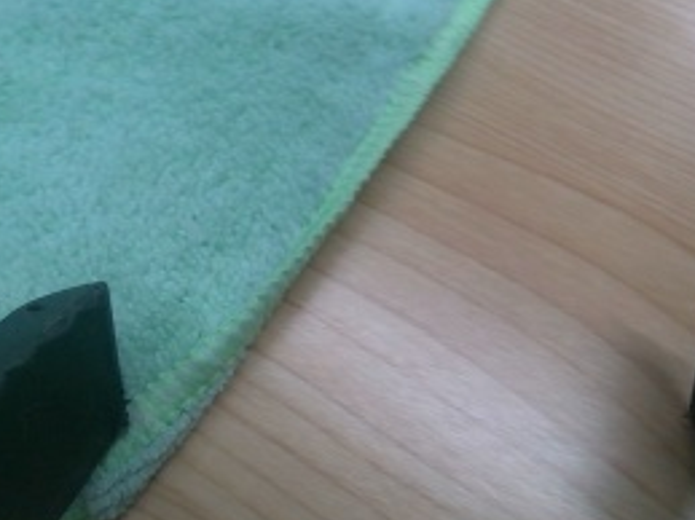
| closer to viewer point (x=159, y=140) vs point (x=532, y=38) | Point (x=159, y=140). |
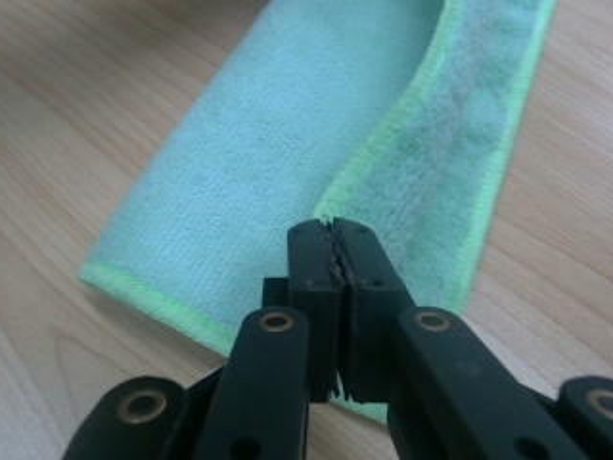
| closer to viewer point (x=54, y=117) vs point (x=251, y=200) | Point (x=251, y=200). |
